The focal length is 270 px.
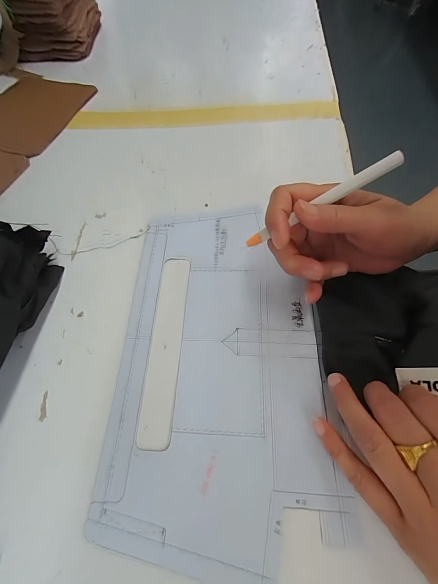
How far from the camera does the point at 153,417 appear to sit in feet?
0.654

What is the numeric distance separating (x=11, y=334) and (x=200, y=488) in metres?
0.171

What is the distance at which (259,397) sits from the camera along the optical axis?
0.203 meters

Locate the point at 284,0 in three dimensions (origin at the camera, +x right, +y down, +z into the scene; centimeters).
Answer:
(17.2, -77.1, 72.6)

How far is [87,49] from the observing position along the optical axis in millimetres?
465

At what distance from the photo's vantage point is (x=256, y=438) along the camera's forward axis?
0.190 m

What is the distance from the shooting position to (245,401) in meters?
0.202

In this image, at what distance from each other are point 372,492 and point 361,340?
0.314ft

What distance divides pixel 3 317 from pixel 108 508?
150mm

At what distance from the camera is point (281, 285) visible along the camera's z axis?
24.7cm

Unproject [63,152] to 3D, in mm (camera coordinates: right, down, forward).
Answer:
(-208, -187, 357)

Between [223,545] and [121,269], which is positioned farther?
[121,269]

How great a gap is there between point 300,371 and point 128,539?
0.160m

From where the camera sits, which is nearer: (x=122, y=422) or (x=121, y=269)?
(x=122, y=422)

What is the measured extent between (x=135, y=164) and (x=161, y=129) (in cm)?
6.6

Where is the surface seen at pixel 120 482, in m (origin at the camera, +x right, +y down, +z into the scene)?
(-0.067, 0.129, 0.182)

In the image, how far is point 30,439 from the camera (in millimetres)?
197

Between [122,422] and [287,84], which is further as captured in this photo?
[287,84]

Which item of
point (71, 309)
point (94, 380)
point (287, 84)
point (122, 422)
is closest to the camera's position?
point (122, 422)

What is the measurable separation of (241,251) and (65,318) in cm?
17.5

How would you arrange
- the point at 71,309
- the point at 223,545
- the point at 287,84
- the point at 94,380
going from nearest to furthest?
the point at 223,545 → the point at 94,380 → the point at 71,309 → the point at 287,84

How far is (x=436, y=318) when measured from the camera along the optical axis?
7.94 inches

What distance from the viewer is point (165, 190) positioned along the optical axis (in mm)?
317
